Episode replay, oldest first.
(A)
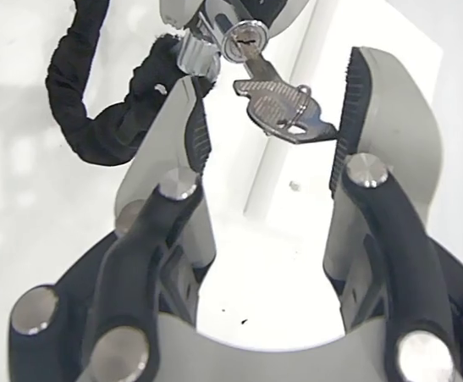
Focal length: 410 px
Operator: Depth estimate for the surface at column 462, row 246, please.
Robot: 1645 mm.
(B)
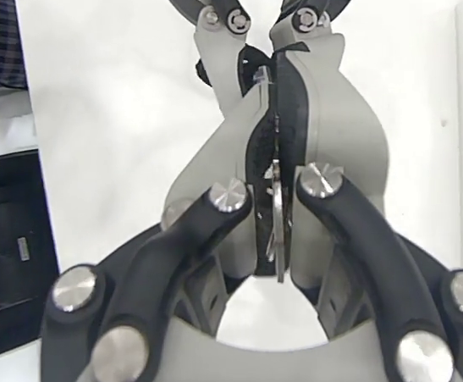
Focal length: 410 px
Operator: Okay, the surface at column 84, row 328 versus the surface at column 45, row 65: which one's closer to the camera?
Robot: The surface at column 84, row 328.
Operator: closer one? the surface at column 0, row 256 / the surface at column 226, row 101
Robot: The surface at column 226, row 101.
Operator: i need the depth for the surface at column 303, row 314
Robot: 420 mm.
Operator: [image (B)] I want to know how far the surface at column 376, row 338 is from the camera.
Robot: 66 mm.
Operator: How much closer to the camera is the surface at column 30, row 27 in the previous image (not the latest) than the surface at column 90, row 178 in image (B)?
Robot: 98 mm.
